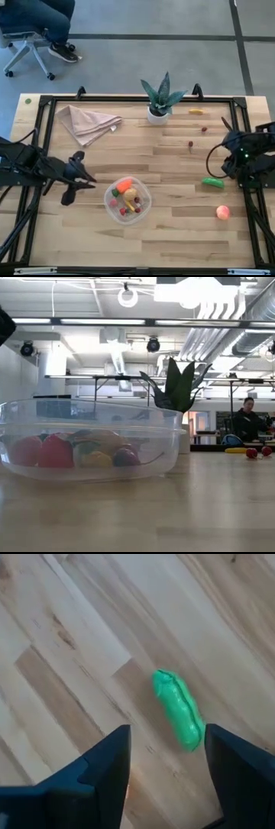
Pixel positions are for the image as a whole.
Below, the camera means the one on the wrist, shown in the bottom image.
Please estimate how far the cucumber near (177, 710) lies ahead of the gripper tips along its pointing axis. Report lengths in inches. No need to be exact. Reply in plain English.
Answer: The gripper's remaining advance to be level with the cucumber near (177, 710) is 5in.
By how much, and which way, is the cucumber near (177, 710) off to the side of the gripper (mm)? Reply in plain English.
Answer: Laterally, the cucumber near (177, 710) lies away from the gripper tips by 20mm to the right.
